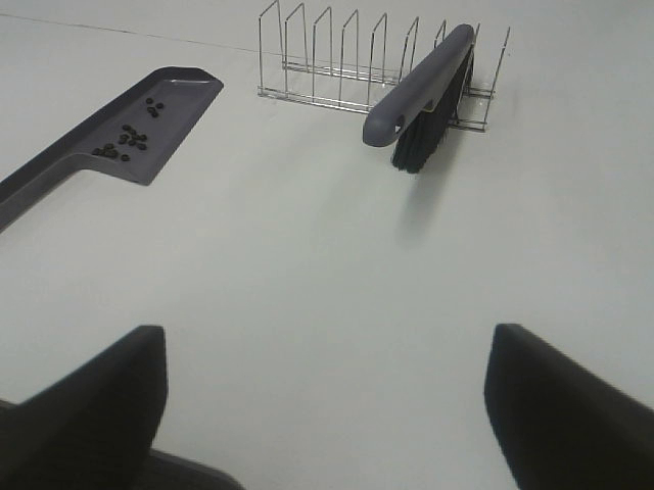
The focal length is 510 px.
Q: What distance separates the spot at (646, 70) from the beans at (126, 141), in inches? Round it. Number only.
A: 28
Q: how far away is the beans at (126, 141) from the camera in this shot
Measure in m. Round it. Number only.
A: 0.60
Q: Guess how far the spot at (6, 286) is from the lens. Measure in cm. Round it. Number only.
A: 45
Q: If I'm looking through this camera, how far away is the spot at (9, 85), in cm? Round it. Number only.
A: 68
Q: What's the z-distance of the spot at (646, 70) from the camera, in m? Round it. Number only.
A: 0.73
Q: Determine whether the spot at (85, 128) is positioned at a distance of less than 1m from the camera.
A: Yes
